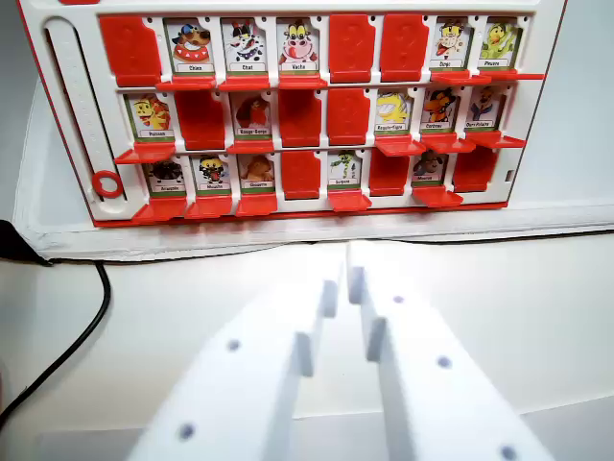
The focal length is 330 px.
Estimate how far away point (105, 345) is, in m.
0.237
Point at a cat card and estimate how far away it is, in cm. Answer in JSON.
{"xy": [247, 46], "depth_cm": 20.1}
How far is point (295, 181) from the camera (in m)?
0.240
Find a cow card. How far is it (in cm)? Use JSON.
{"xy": [298, 45], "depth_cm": 20.2}
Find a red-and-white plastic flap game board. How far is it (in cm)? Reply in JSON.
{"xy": [317, 206], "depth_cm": 25.0}
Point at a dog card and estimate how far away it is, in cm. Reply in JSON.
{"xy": [193, 46], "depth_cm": 19.8}
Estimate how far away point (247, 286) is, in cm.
25.3
